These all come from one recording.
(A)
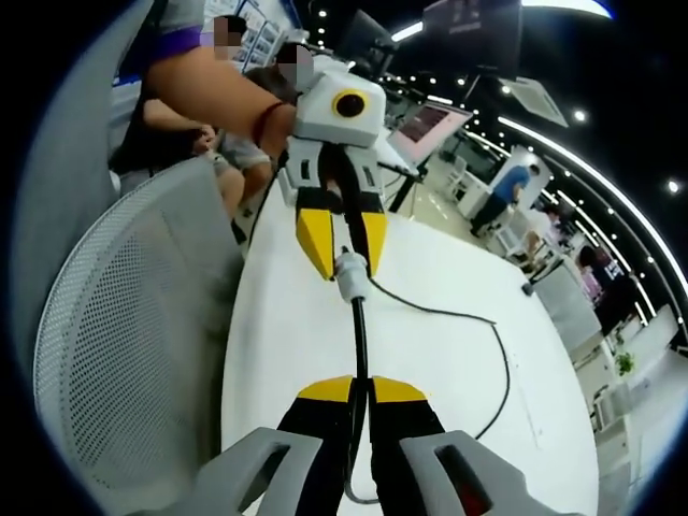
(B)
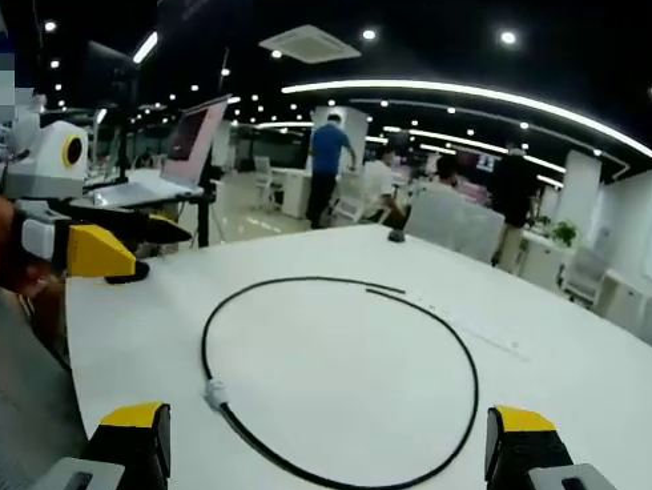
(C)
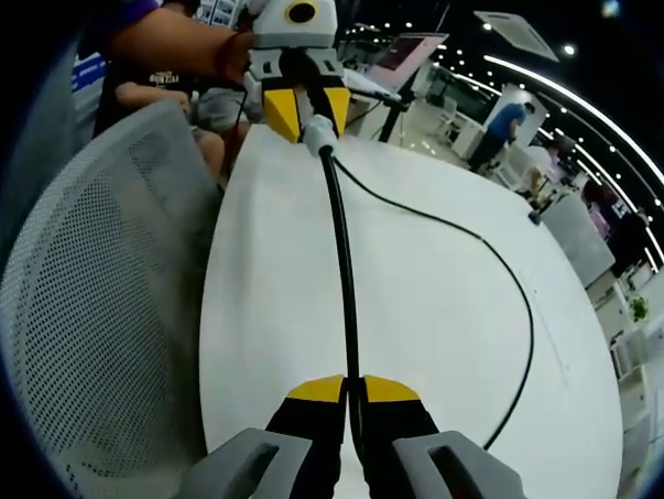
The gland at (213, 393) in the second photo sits 0.245m from the camera.
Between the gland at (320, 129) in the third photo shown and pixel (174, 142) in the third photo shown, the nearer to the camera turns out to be the gland at (320, 129) in the third photo shown.
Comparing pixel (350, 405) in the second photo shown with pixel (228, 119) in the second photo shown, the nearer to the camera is pixel (350, 405) in the second photo shown.
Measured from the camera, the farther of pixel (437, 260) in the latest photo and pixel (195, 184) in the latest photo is pixel (437, 260) in the latest photo.
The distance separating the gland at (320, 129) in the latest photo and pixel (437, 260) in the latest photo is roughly 0.284m.
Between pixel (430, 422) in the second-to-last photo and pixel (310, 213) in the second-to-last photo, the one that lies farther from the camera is pixel (310, 213) in the second-to-last photo.
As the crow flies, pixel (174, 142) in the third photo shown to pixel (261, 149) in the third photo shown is 0.227m.
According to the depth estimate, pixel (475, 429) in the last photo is 0.167m from the camera.
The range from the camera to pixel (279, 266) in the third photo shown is 0.260m.
